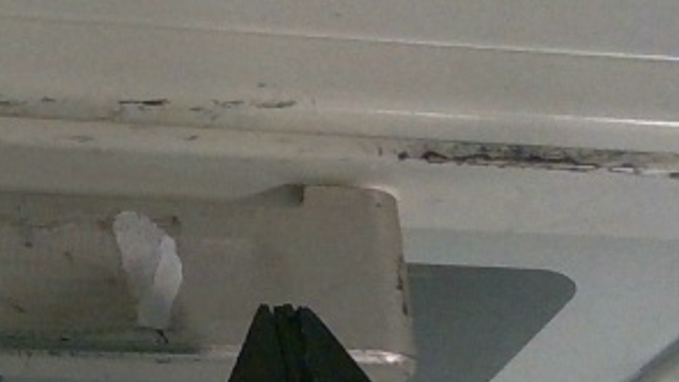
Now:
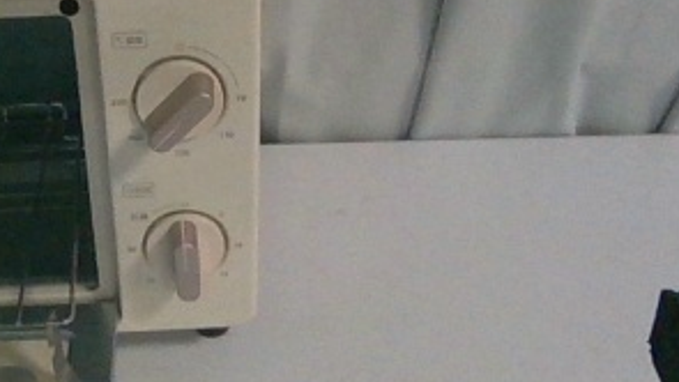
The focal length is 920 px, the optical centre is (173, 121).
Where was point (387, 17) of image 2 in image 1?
out of view
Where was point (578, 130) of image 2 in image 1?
out of view
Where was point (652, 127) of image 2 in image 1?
out of view
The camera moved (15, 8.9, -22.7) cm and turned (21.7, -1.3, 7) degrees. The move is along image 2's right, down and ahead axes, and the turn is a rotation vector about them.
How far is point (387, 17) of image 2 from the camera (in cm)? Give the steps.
In image 1: out of view, so can't triangulate
Estimated depth ~ 54.5 cm
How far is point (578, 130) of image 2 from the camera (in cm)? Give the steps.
In image 1: out of view, so can't triangulate
Estimated depth ~ 59.6 cm
